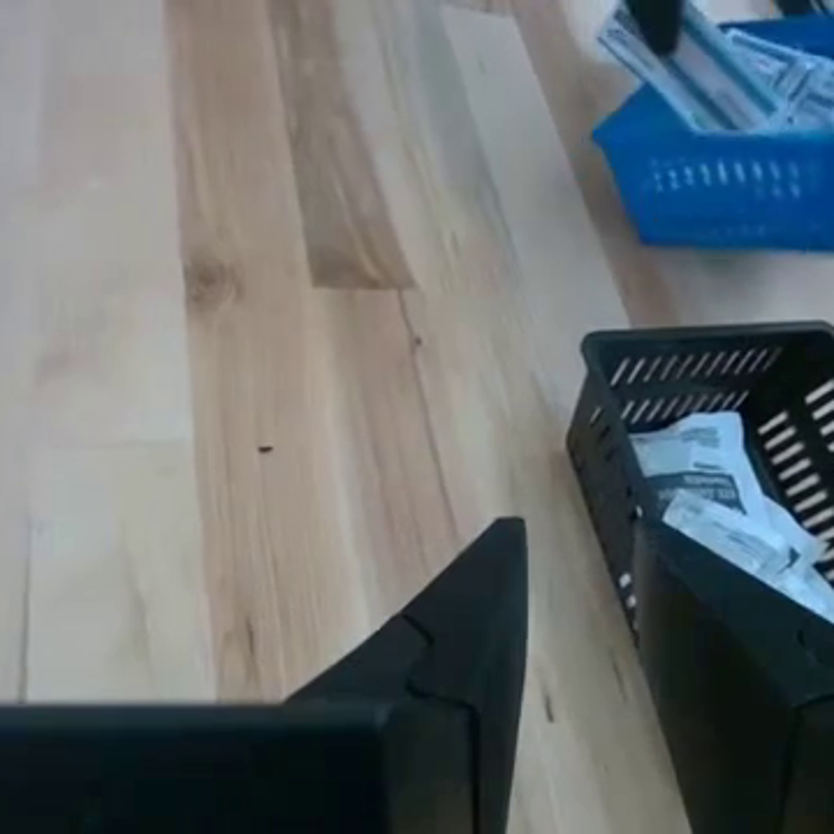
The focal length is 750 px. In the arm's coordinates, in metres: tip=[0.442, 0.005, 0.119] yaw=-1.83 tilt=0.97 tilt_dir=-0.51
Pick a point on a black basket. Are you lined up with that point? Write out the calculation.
Black basket: at (770, 371)
Where the gripper would land if it went straight down: (397, 716)
Error right in the image ~ 0.125 m
Error up in the image ~ 0.124 m
Image right, in the arm's axes = (cos(yaw), sin(yaw)) = (cos(-1.83), sin(-1.83)) = (-0.256, -0.967)
Image up, in the arm's axes = (-sin(yaw), cos(yaw)) = (0.967, -0.256)
Move = error right * image right + error up * image up = 0.125 * (-0.256, -0.967) + 0.124 * (0.967, -0.256) = (0.088, -0.153) m
Target = tip + move = (0.442, 0.005) + (0.088, -0.153) = (0.530, -0.148) m
Length of the move = sqrt(0.088**2 + (-0.153)**2) = 0.177 m
Lined up (within 0.02 m)? 0.177 >= 0.02, so no
